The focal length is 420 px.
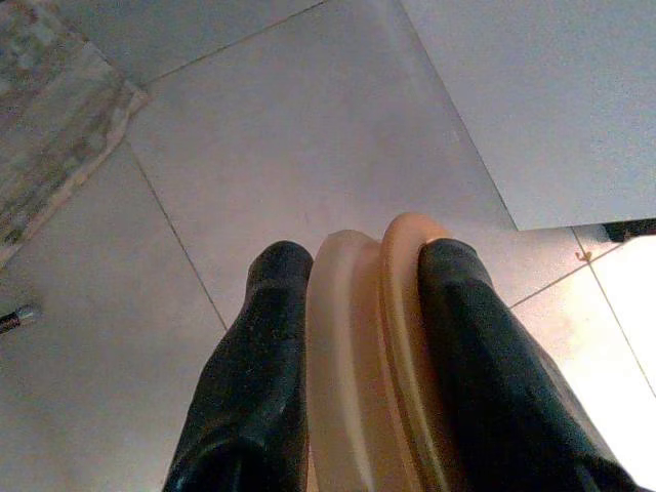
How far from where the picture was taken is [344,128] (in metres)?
0.66

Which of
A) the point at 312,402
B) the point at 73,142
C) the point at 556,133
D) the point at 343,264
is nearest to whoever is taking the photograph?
the point at 312,402

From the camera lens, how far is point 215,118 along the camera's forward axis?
0.66 m

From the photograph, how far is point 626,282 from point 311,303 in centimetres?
81.7

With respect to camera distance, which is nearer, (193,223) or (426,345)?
(426,345)

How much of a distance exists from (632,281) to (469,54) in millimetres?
482

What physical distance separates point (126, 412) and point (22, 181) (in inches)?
15.55

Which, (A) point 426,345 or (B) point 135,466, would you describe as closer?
(A) point 426,345

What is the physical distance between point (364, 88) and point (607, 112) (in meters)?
0.36

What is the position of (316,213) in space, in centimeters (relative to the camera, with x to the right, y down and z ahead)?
(-2.7, -5.0, 65.9)

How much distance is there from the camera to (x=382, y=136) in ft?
2.17

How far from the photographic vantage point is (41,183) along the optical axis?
63.8 cm

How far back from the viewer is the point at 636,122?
391mm

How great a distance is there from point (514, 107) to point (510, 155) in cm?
8.7

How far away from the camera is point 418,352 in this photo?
6.8 cm

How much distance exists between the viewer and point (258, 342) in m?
0.06

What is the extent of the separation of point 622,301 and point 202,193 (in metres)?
0.73

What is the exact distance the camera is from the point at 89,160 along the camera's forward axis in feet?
2.13

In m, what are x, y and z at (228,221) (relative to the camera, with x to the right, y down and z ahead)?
(-0.167, -0.037, 0.659)

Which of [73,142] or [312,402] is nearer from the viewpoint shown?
[312,402]

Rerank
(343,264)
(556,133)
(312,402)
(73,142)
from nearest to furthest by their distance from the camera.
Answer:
1. (312,402)
2. (343,264)
3. (556,133)
4. (73,142)

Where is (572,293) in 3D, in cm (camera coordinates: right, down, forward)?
(40.8, 8.2, 70.2)

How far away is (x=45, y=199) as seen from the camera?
64.4 cm
